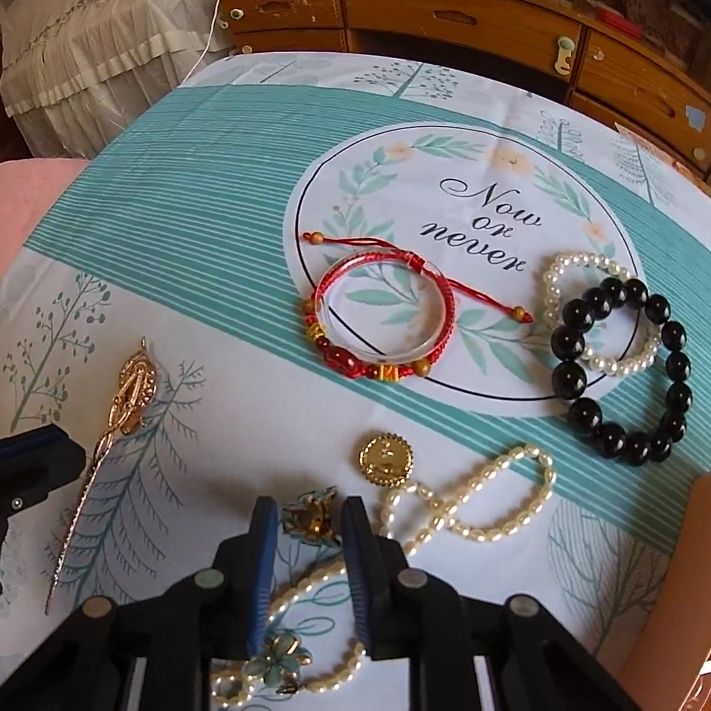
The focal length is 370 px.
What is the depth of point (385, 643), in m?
0.07
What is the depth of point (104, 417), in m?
0.16
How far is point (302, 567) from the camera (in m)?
0.13
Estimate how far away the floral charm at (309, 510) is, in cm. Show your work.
Actual size ≈ 1.9 cm
Opposite edges: (309, 491), (310, 545)
Size in pixels = √((310 - 309)² + (545 - 491)²) = 54 px
Distance = focal length · actual size / size in pixels = 370 · 1.9 / 54 = 13.0 cm
